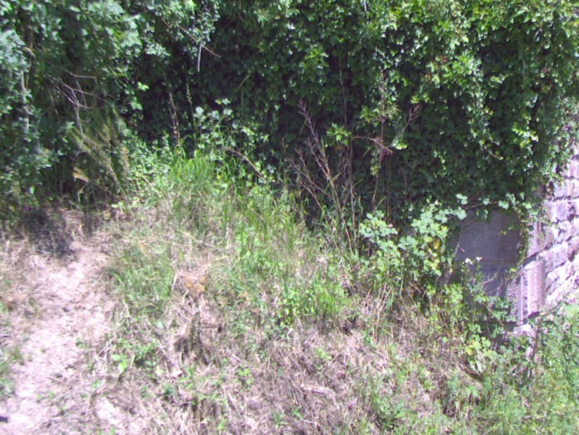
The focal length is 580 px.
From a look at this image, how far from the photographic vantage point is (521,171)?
156 inches

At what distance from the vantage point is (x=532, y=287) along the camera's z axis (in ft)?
13.5

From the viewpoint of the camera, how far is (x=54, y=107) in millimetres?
3441

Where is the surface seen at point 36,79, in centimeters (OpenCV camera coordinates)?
(-160, -84, 368)

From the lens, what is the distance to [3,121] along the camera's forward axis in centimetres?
317

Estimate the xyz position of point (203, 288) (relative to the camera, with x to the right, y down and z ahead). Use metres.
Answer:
(-0.44, 0.35, 2.96)

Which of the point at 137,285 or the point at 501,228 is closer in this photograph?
the point at 137,285

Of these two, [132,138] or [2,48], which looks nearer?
[2,48]

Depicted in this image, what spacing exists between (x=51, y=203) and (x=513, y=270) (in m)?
2.94

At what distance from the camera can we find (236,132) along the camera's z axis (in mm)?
4271

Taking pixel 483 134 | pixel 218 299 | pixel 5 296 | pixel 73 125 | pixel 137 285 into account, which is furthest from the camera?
pixel 483 134

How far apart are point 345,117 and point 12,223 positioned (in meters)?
2.33

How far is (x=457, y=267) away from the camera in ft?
13.4

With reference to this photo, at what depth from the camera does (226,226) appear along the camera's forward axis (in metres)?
3.58

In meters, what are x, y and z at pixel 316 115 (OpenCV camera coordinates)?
(0.19, -0.70, 4.24)

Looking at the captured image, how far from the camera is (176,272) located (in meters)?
2.99

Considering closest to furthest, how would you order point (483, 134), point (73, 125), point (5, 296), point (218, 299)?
1. point (5, 296)
2. point (218, 299)
3. point (73, 125)
4. point (483, 134)

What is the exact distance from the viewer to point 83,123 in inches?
131

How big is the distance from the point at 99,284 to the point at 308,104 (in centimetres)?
205

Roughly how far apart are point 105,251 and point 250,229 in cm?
87

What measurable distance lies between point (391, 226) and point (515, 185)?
0.87 m

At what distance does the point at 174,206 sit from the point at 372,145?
148 centimetres

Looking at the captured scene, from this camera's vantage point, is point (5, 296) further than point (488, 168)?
No
